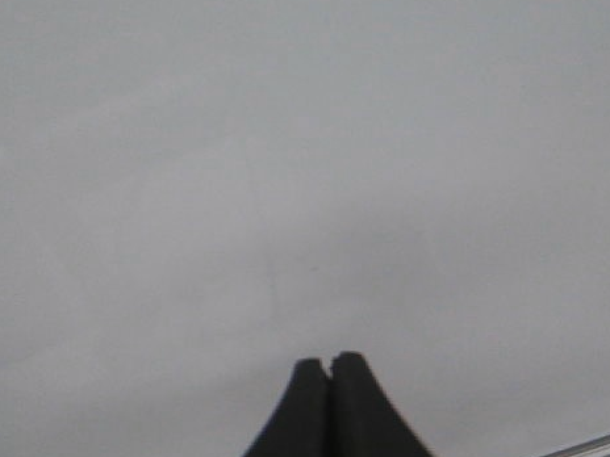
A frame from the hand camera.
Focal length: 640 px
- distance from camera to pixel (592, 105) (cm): 22.6
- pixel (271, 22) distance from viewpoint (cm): 20.7
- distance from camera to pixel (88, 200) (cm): 23.3
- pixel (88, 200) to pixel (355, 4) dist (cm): 11.4
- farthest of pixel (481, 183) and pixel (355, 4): pixel (481, 183)
